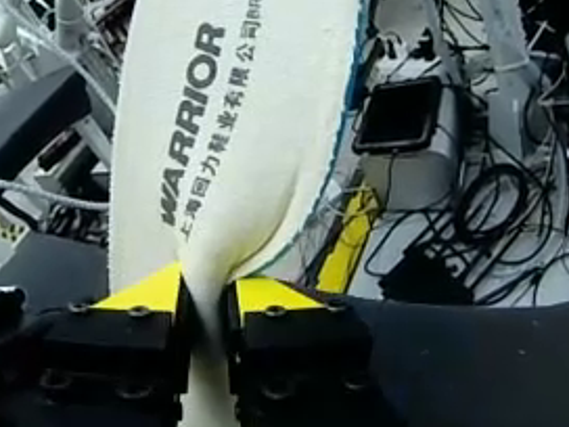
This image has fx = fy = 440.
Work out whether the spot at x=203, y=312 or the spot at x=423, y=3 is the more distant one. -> the spot at x=423, y=3
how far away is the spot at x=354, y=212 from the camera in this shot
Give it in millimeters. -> 1366 mm
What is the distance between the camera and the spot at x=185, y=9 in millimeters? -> 106 mm
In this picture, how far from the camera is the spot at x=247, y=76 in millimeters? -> 103 mm
